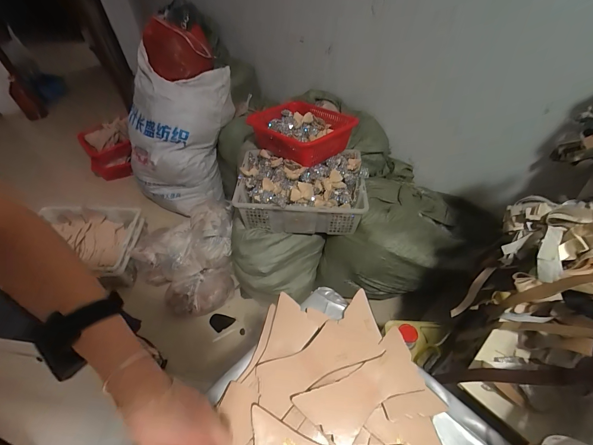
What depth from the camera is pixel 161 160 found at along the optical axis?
1431 millimetres

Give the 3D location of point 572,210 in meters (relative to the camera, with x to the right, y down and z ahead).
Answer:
(0.500, -0.022, 0.535)

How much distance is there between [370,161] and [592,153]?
2.647 ft

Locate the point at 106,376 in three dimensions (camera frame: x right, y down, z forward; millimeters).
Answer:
(-201, 162, 309)

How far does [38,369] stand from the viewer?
0.401 metres

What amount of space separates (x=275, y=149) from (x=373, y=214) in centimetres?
46.2

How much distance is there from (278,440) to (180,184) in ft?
4.611

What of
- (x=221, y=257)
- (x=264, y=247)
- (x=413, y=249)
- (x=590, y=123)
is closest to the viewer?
(x=590, y=123)

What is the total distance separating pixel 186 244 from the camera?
1371mm

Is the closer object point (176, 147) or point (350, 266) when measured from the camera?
point (350, 266)

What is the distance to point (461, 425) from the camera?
0.458 meters

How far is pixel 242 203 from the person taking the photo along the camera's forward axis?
104.7 cm

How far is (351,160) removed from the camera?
1149mm

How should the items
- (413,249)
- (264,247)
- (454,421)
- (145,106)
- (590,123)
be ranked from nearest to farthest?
(454,421) < (590,123) < (413,249) < (264,247) < (145,106)

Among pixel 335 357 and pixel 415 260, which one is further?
pixel 415 260

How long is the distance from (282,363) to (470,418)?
31.0 cm

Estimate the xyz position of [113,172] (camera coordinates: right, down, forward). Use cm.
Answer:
(-121.2, -33.3, 193.7)

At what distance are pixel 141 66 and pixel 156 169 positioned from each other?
0.500 m

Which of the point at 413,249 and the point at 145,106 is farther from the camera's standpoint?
the point at 145,106

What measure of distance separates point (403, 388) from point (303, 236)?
2.468 ft

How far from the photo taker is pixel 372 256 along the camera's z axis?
105.9 centimetres

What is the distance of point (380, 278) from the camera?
1090mm

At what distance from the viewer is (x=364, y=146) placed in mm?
1306
